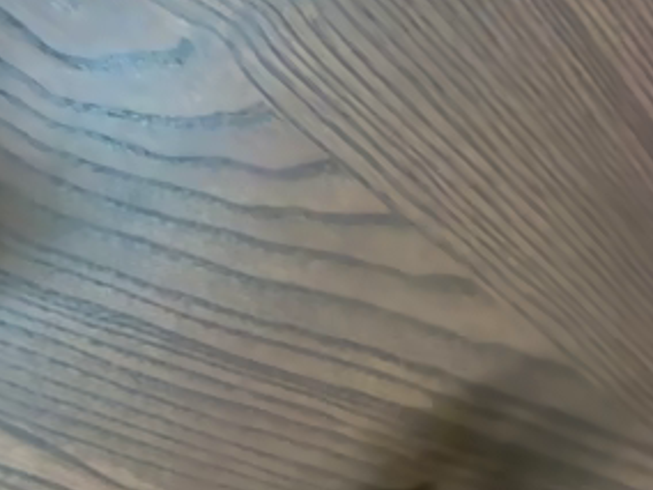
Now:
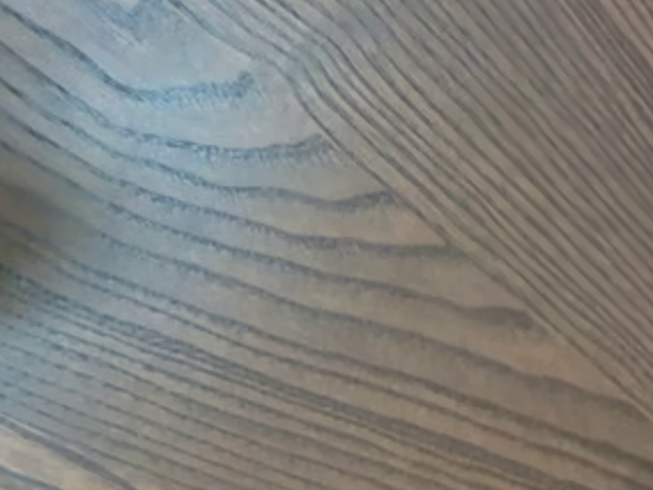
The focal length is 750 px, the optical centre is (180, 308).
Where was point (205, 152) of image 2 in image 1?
[146, 121]
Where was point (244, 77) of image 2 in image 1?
[184, 43]
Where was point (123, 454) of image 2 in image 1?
[71, 430]
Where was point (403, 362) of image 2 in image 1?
[352, 331]
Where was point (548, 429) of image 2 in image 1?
[495, 394]
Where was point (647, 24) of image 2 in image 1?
out of view
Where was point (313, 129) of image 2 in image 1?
[256, 97]
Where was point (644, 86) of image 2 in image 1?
[584, 52]
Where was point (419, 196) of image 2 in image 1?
[364, 164]
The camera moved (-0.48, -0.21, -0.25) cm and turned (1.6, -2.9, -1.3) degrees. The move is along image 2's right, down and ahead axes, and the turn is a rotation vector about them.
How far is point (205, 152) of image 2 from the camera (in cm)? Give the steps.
Match in image 1: (146, 121)
Lens distortion: small
Without the rotation = (146, 121) rotated by (-1.6, 2.9, 1.3) degrees = (188, 143)
Disparity in x = 188 - 205 = -17 px
Pixels from centre = 188 - 180 = 8 px
Depth = (focal length * move right - pixels from centre * move ahead) / disparity = (750 * (-0.48) - 8 * (-0.25)) / (-17) = (-360 - (-2)) / (-17) = -358 / (-17) = 21.1 cm
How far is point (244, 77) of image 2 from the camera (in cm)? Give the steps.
Match in image 1: (184, 43)
Lens distortion: small
Without the rotation = (184, 43) rotated by (-1.6, 2.9, 1.3) degrees = (228, 66)
Disparity in x = 228 - 244 = -16 px
Pixels from centre = 228 - 180 = 48 px
Depth = (focal length * move right - pixels from centre * move ahead) / disparity = (750 * (-0.48) - 48 * (-0.25)) / (-16) = (-360 - (-12)) / (-16) = -348 / (-16) = 21.8 cm
